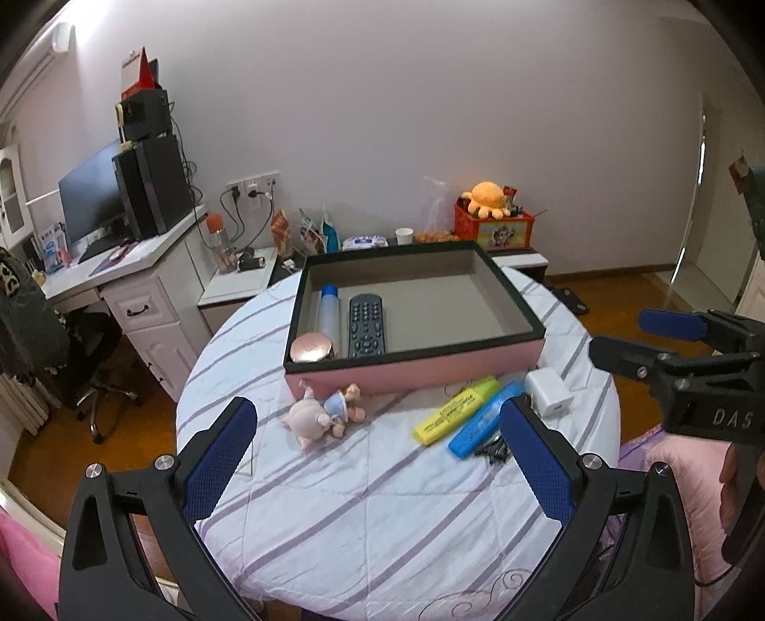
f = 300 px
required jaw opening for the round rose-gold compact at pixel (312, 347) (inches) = 1.7
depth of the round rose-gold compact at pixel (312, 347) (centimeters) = 29.3
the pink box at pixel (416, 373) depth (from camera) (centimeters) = 29.1
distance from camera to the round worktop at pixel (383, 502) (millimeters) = 210
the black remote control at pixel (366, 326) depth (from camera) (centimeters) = 36.6
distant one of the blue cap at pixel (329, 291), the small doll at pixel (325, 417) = blue cap
